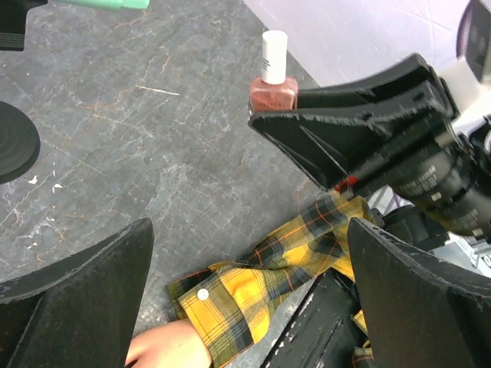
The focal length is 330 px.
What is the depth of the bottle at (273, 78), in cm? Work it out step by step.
True span ≈ 5.2 cm
Opposite edges: (273, 31), (273, 110)
Span in pixels = 110 − 31 = 79 px
Depth = focal length × true span ÷ span in pixels = 330 × 5.2 ÷ 79 = 21.7 cm
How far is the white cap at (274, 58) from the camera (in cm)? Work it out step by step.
True span ≈ 3.4 cm
Opposite edges: (274, 84), (275, 31)
Span in pixels = √((275 − 274)² + (84 − 31)²) = 53 px
Depth = focal length × true span ÷ span in pixels = 330 × 3.4 ÷ 53 = 21.2 cm
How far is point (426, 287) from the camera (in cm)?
8.2
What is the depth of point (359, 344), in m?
0.498
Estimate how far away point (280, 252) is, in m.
0.449
